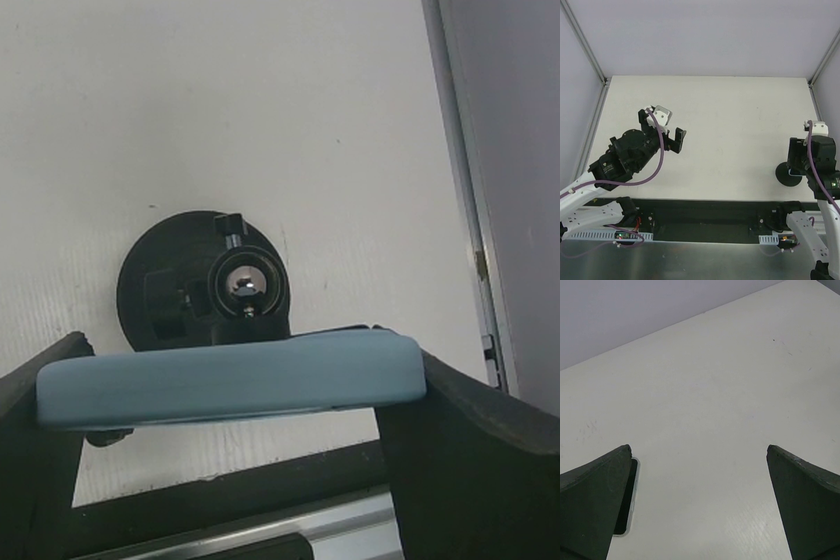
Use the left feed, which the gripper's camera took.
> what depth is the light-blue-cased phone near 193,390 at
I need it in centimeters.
10.2 centimeters
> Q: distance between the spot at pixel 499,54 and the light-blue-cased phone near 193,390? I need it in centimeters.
39.8 centimeters
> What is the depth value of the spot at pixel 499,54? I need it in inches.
16.0 inches
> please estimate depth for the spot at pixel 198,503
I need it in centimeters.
34.7 centimeters
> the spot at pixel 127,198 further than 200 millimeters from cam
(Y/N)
Y
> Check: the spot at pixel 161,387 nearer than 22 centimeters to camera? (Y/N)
Y
